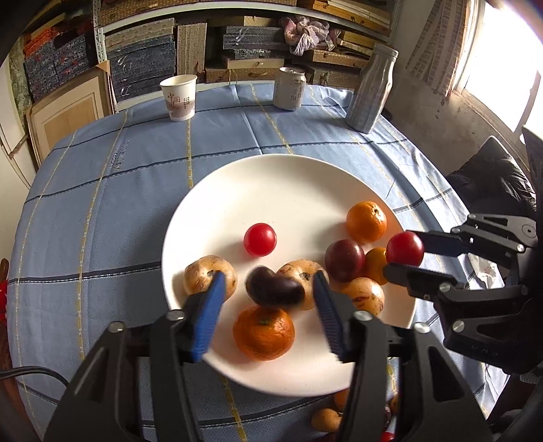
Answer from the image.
Given the paper cup and the red tomato at pixel 261,238, return the one closer to the camera. -> red tomato
Give your best guess for how wide the red tomato at pixel 261,238 is. Answer in cm. -> 3.0
What distance separates the dark fruit at pixel 343,258 from the camera? Answer in cm. -> 17.4
